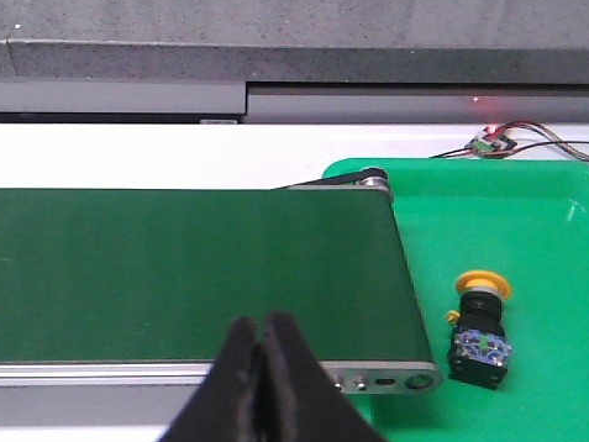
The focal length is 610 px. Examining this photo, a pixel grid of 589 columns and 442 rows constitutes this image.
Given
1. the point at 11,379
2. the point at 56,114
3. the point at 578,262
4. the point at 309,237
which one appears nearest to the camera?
the point at 11,379

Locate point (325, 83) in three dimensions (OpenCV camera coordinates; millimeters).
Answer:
(32, -142, 627)

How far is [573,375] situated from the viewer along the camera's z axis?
43.9 cm

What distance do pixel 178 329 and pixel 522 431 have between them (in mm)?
229

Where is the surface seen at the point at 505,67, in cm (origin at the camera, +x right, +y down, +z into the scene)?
(20.0, -14.6, 59.0)

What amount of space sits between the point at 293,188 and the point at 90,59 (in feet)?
0.796

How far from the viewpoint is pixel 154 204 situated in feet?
1.428

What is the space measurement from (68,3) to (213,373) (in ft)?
1.946

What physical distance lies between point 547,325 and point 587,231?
118 mm

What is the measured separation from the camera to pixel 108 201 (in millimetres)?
434

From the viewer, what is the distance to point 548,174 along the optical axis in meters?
0.554

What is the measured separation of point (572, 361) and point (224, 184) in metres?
0.309

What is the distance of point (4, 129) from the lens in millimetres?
593

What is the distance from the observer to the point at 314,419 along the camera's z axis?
79 millimetres

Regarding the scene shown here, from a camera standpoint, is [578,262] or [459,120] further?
[459,120]

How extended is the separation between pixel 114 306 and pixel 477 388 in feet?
0.812

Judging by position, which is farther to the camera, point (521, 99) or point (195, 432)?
point (521, 99)

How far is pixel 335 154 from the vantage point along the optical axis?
598mm

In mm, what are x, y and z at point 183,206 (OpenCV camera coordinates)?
(-80, -10, 436)

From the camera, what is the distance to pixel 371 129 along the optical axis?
0.633 metres

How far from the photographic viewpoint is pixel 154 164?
1.866ft

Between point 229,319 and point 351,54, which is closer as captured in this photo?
point 229,319

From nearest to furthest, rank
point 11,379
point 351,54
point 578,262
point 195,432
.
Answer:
point 195,432 → point 11,379 → point 578,262 → point 351,54
